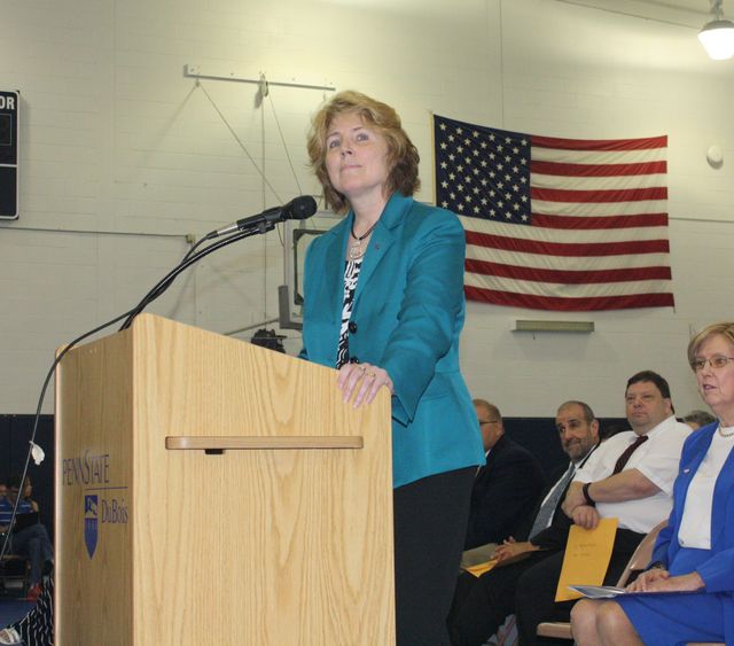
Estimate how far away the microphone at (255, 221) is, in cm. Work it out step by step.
Opposite edges: (207, 239), (313, 197)
Real span across the view: about 24.1 cm
Apparent span = sqrt((313 - 207)^2 + (239 - 197)^2) = 114 px
Focal length: about 1080 px
Depth = focal length * real span / apparent span = 1080 * 24.1 / 114 = 228.3 cm
